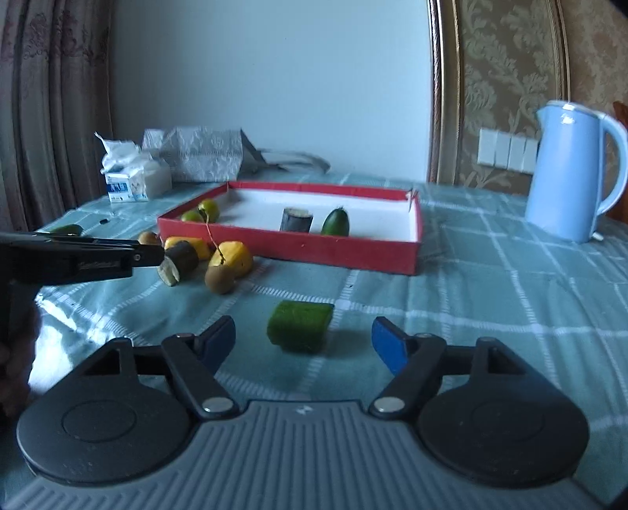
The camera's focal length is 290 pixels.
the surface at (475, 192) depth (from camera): 56.3 cm
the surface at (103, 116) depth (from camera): 95.5 cm
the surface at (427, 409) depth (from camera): 5.2 cm
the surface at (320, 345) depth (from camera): 19.6 cm
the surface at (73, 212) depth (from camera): 51.1 cm
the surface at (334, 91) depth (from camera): 74.3 cm
